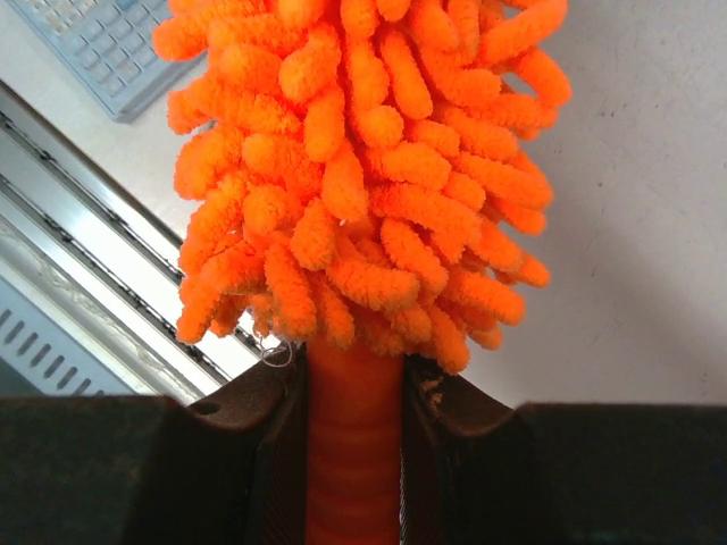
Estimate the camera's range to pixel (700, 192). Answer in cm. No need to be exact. 29cm
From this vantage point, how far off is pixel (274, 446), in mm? 67mm
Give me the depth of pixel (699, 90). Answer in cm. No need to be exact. 28cm
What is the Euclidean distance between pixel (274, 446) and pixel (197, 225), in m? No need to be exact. 0.05m
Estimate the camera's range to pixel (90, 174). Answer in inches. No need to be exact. 11in
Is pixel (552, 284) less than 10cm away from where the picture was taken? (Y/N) N
